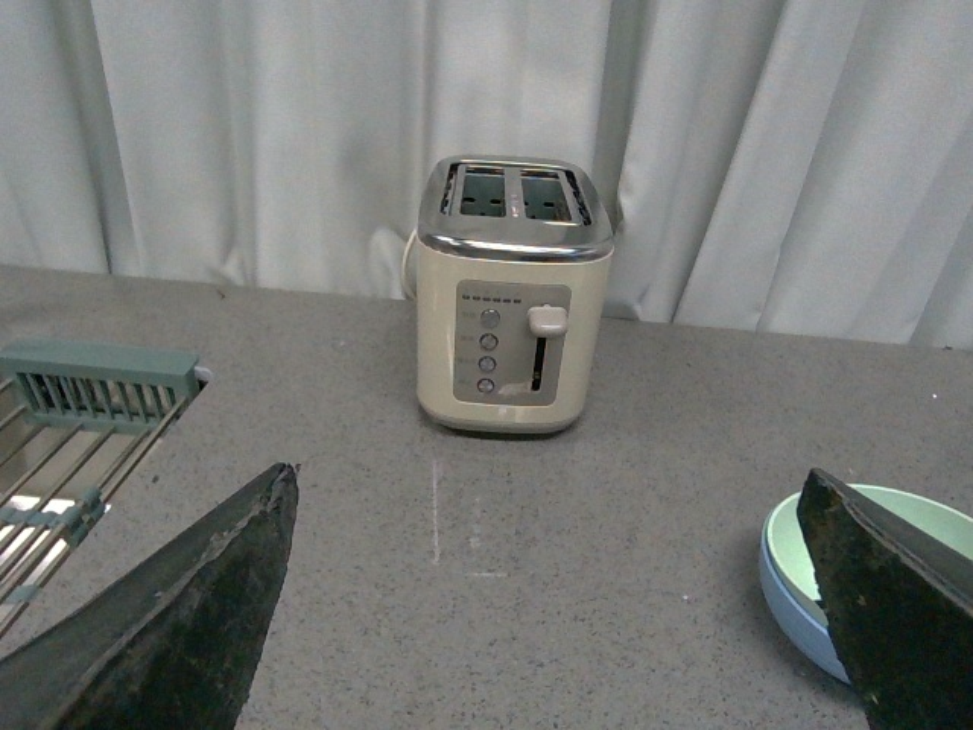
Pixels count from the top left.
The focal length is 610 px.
| fingertips to the green bowl near column 940, row 520 | 0.418 m |
